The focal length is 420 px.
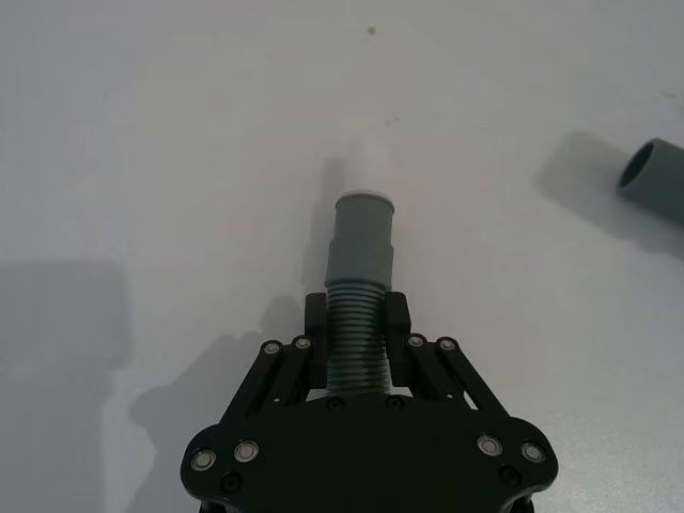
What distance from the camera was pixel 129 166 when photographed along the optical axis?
0.20 m

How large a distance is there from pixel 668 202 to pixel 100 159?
286 millimetres

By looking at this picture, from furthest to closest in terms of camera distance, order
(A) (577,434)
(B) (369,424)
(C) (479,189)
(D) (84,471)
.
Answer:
1. (C) (479,189)
2. (A) (577,434)
3. (D) (84,471)
4. (B) (369,424)

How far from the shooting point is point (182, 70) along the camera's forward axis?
23.0 cm

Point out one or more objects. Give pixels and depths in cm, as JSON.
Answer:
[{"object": "grey cuff", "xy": [360, 229], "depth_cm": 17.8}]

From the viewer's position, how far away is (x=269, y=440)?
0.335 ft

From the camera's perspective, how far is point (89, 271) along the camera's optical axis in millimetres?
185

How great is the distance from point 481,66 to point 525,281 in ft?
0.46

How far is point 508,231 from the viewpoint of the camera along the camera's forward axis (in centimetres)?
22.1

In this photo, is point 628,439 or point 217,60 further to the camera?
point 217,60

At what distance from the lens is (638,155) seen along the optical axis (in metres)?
0.23

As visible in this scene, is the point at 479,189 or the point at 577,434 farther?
the point at 479,189

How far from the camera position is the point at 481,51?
0.27m

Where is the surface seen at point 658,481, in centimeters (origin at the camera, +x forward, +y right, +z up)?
(18.3, 13.9, -9.8)

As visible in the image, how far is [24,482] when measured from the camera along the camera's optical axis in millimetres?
156

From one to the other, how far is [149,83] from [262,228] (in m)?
0.10

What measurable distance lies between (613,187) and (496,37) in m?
0.12

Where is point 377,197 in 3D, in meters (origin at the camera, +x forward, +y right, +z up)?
(0.186, 0.016, 0.027)
